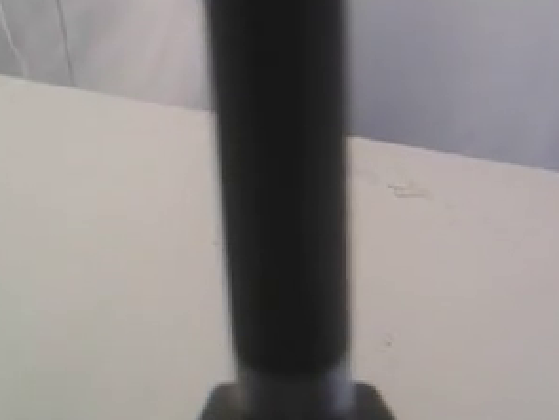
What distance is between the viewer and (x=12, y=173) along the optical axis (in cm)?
52.6

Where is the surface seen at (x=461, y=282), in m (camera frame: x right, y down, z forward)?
(0.091, 0.036, 0.467)

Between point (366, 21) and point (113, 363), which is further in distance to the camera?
point (366, 21)

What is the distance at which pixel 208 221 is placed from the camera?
0.499 metres

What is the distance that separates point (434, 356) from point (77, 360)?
6.56 inches

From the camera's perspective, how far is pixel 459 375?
0.430 meters

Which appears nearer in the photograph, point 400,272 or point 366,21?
point 400,272

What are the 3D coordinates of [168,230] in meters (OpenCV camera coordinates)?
(-0.059, 0.011, 0.495)

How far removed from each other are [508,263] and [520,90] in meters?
0.120

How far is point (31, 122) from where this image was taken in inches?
21.94

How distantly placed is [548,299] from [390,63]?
17.7 cm

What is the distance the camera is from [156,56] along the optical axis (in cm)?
63.2

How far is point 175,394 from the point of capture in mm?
425

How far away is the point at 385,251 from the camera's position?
48.2 centimetres

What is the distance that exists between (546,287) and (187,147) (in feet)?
0.703

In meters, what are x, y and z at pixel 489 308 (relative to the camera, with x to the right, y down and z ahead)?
(0.102, 0.048, 0.456)

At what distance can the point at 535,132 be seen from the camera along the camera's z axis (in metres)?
0.562

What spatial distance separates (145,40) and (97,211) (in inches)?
6.66

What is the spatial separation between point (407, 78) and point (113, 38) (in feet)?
0.689

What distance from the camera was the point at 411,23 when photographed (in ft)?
1.755
